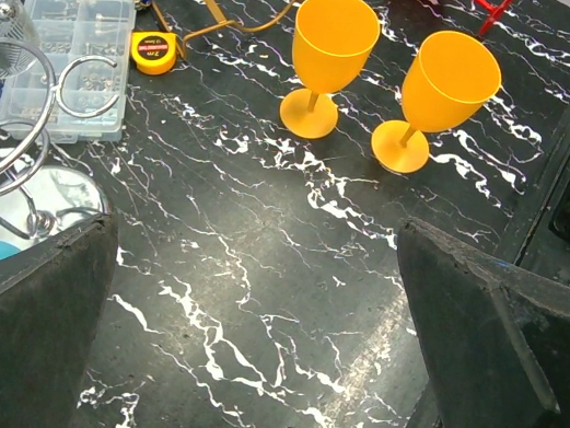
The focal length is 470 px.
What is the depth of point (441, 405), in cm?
11.5
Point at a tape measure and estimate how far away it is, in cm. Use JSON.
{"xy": [153, 44], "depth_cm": 61.0}
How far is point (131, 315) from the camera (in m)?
0.486
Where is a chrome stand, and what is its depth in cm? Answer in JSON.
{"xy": [57, 197], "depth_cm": 51.4}
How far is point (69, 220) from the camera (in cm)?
50.8
